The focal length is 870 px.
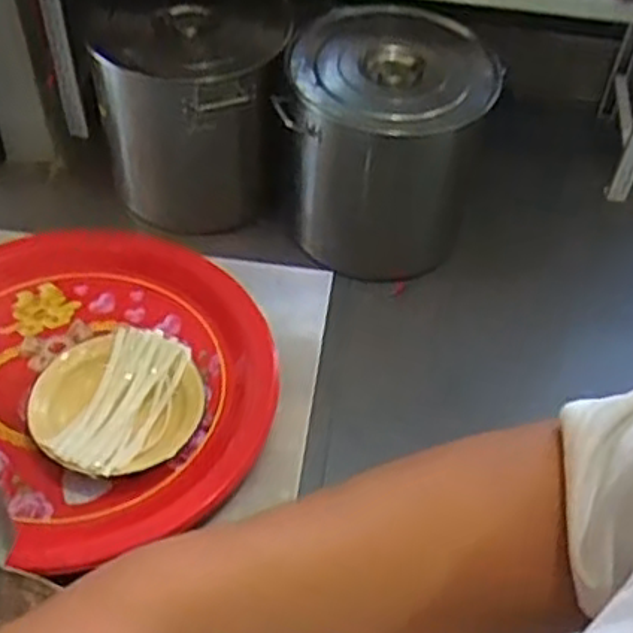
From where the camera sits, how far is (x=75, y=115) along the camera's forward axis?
2.145m

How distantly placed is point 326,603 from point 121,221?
6.826 feet

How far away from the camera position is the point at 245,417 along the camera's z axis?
821mm

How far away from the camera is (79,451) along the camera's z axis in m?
0.749

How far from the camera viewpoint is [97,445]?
0.761 m

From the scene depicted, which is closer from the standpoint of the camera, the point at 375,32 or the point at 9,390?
the point at 9,390

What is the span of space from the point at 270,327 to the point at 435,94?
122.4 cm

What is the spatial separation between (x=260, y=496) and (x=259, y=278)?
24.9 cm

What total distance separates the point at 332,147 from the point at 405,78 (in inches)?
12.76

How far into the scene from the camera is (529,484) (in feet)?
1.304

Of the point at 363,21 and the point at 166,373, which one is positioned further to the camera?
the point at 363,21

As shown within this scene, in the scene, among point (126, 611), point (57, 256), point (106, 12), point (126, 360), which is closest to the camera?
point (126, 611)

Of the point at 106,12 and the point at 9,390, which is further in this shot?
the point at 106,12

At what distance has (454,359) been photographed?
213.9 centimetres

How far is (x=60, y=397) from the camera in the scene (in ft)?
2.543

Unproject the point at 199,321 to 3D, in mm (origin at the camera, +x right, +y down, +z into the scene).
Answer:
(-118, 7, 886)

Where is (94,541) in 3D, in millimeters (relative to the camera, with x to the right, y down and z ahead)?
(-184, 187, 719)

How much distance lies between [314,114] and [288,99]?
0.058 meters

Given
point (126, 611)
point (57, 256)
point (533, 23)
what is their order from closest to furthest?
point (126, 611) → point (57, 256) → point (533, 23)

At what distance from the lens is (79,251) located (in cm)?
91.5

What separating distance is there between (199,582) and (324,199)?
4.785ft

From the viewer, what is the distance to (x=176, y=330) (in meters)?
0.871

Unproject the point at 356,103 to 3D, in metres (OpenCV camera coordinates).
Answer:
(0.082, -0.431, 1.818)
